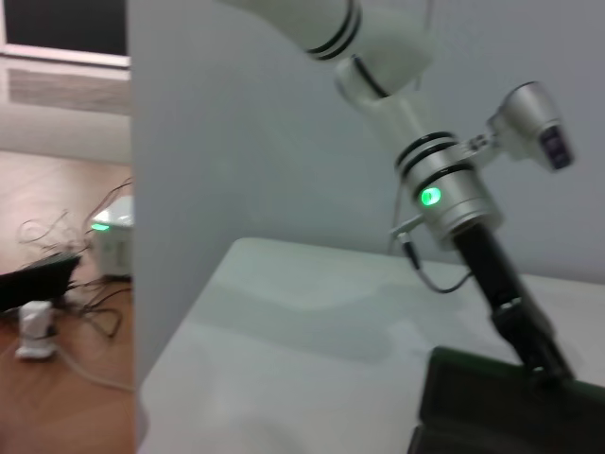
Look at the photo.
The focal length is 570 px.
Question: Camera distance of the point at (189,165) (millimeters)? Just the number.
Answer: 811

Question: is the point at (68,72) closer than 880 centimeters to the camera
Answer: yes

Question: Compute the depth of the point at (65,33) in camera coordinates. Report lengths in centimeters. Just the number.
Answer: 548.3

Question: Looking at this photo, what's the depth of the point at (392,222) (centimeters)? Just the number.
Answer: 80.8

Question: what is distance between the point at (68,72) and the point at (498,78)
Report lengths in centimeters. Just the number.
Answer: 597.7

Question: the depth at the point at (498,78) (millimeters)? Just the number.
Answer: 731

